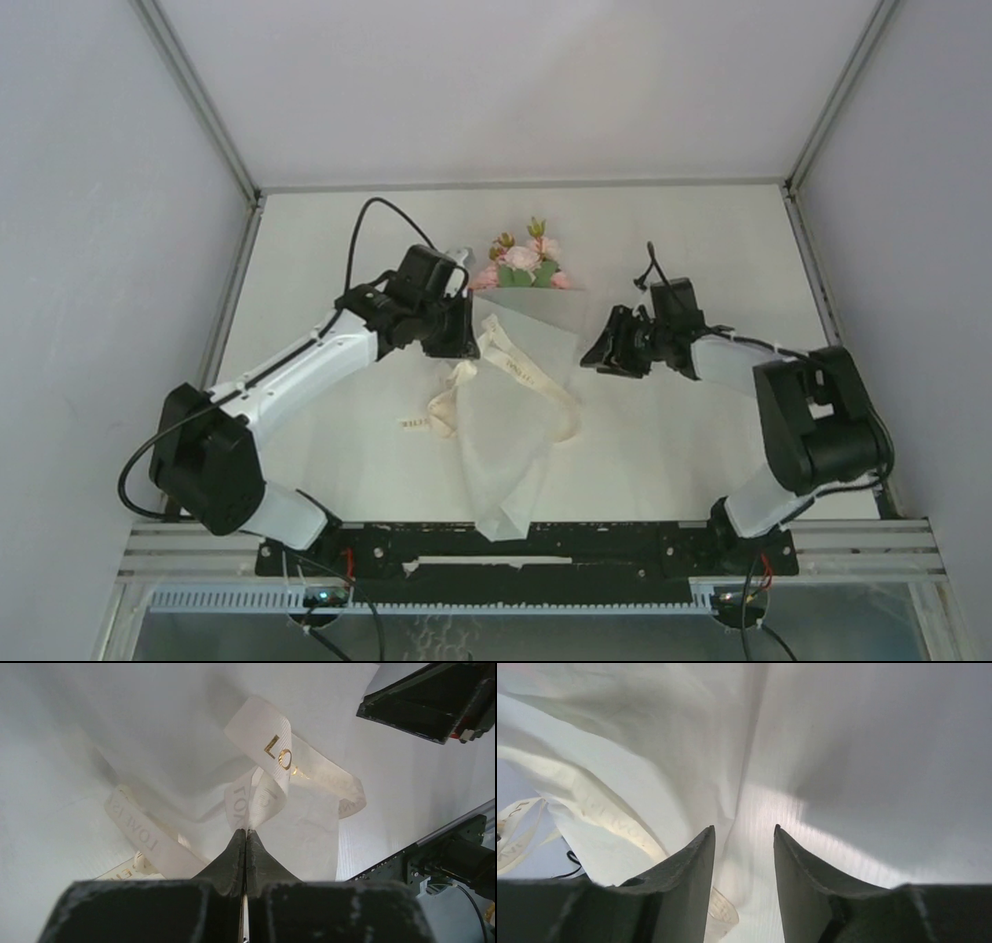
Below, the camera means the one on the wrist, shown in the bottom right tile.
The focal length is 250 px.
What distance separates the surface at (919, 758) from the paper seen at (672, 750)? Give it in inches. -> 6.5 in
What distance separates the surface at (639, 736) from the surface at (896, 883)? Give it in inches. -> 8.1 in
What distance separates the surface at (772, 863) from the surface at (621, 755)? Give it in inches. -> 6.3 in
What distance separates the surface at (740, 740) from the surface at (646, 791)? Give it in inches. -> 4.6 in
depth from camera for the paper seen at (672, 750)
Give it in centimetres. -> 20.1 cm
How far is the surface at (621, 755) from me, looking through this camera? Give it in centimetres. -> 22.1 cm
